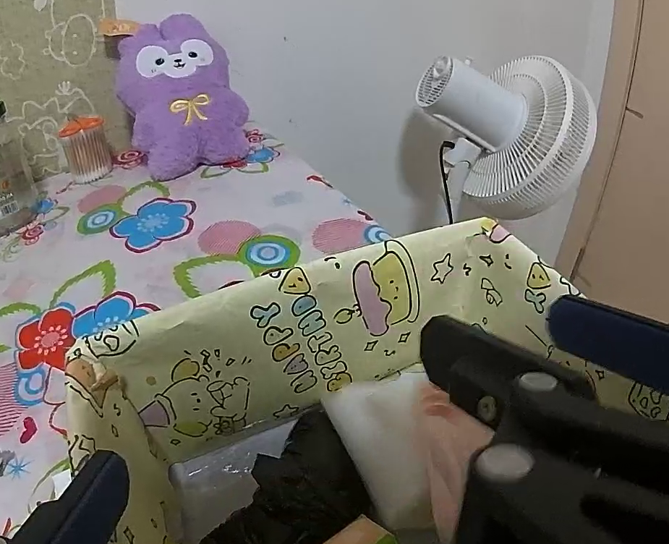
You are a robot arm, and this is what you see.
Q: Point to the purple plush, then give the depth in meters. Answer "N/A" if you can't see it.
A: <184, 95>, 0.444 m
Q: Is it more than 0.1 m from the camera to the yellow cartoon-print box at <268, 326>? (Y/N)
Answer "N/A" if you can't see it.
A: Y
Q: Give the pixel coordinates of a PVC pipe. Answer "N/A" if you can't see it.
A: N/A
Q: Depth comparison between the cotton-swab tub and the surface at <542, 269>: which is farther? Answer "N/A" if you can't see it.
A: The cotton-swab tub.
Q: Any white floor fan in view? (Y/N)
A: Y
